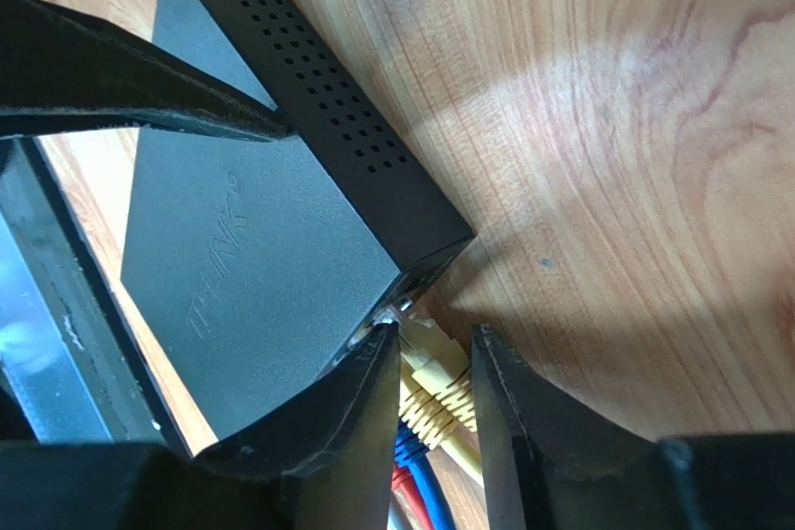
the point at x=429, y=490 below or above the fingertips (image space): below
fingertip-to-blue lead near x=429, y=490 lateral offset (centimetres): left: 0.4
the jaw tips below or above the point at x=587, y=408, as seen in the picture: above
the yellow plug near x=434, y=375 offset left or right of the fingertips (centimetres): left: 0.2
